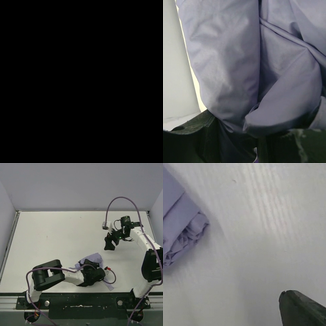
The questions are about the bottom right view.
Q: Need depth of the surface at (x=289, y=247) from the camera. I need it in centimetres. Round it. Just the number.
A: 26
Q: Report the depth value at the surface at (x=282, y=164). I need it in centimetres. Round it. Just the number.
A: 26
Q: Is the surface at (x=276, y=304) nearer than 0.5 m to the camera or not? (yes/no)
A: Yes
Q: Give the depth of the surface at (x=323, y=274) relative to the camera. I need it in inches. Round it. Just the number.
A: 10
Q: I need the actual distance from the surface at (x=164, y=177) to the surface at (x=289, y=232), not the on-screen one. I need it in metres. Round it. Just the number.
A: 0.12
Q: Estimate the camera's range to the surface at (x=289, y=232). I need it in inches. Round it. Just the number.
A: 10
